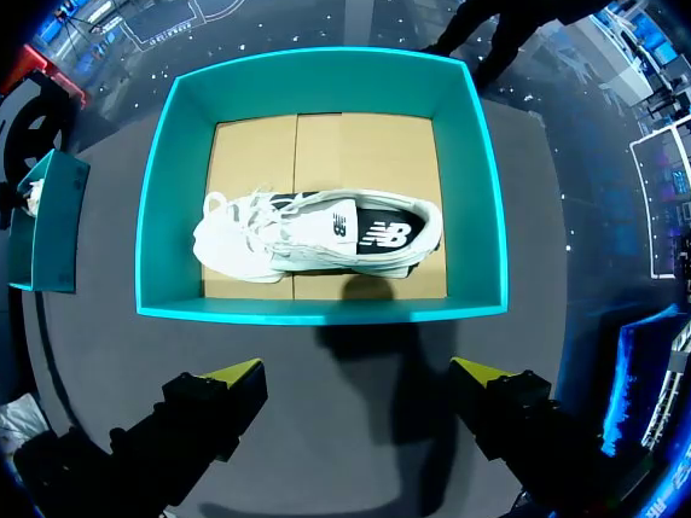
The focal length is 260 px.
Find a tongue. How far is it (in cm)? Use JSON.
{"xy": [325, 223], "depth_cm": 24.0}
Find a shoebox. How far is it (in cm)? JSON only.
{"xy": [309, 120], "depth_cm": 33.8}
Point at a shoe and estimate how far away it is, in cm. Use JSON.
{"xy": [259, 236], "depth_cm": 23.8}
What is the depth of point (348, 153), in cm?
34.1
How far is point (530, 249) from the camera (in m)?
0.36
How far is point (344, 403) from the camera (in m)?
0.34
